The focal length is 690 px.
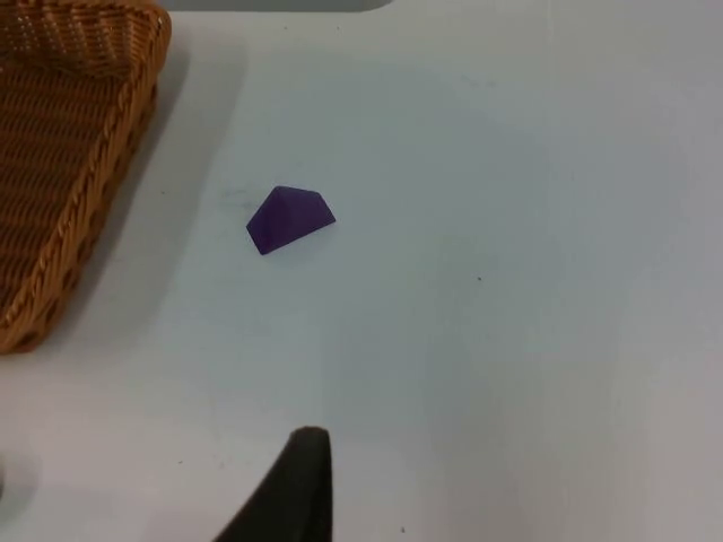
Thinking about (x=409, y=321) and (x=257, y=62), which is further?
(x=257, y=62)

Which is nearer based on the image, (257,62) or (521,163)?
(521,163)

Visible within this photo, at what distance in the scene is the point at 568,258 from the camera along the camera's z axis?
1.546 ft

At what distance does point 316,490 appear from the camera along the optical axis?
92 millimetres

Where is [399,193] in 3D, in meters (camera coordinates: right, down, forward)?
(0.029, -0.071, 0.504)

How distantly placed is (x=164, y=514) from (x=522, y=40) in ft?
1.479

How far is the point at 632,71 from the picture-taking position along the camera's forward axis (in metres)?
0.549

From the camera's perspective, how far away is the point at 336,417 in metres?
0.425

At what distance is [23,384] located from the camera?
446 millimetres

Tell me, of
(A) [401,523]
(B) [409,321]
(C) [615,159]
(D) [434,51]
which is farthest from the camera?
(D) [434,51]

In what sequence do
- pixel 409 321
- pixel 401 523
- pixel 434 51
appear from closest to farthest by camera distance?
1. pixel 401 523
2. pixel 409 321
3. pixel 434 51

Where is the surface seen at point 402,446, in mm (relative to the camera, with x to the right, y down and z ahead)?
(26, 94, 414)

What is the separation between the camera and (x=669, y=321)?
0.445 metres

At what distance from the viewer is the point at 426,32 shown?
1.910ft

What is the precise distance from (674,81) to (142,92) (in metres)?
0.402

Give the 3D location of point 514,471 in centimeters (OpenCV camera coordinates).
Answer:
(9.0, 10.6, 40.4)

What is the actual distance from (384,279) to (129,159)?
0.215m

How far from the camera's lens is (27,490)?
0.413m

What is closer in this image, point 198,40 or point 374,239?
point 374,239

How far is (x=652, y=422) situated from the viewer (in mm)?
414

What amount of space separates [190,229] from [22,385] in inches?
5.91

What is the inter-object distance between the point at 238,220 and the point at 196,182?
5.0cm

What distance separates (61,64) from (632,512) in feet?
1.713
